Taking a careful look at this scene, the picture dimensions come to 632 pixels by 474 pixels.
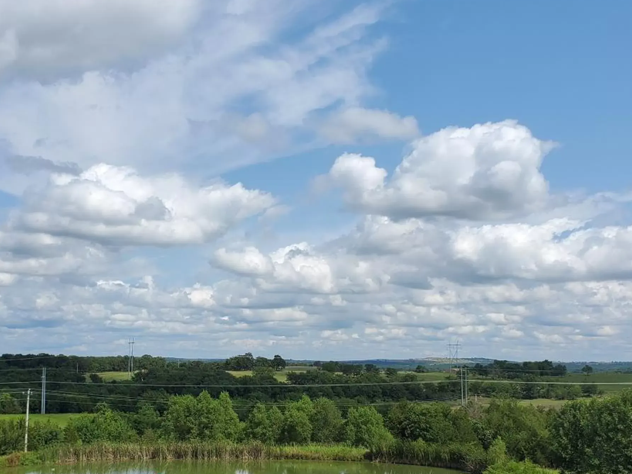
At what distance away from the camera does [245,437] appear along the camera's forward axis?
4804 cm

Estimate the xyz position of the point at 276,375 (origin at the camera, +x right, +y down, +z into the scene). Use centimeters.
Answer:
(-515, 1778, 7623)

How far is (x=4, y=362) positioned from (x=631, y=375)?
74.2 metres

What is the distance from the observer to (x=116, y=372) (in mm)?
75848

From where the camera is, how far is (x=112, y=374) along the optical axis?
73512 millimetres

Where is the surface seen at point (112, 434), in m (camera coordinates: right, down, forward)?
(-15.15, 14.76, 43.24)

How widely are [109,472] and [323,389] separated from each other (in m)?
32.3

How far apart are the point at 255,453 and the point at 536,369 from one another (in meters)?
45.3

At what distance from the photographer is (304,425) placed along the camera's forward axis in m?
48.4

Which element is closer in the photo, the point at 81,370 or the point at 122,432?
the point at 122,432

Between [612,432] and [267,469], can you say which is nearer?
[612,432]

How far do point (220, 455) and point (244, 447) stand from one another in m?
1.88

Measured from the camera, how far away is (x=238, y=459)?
4300cm

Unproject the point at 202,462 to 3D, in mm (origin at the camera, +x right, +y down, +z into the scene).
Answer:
(-8132, 16190, 41769)

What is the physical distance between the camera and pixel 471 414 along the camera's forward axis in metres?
47.2

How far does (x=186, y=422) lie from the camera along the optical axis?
4583 cm

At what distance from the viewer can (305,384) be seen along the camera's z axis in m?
68.4

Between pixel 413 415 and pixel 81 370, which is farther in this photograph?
pixel 81 370

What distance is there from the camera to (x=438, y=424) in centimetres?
4395

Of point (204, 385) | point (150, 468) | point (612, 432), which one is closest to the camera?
point (612, 432)

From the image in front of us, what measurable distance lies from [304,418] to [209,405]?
25.7 feet

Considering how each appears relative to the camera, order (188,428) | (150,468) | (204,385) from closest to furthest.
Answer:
(150,468)
(188,428)
(204,385)

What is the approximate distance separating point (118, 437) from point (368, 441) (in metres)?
18.8
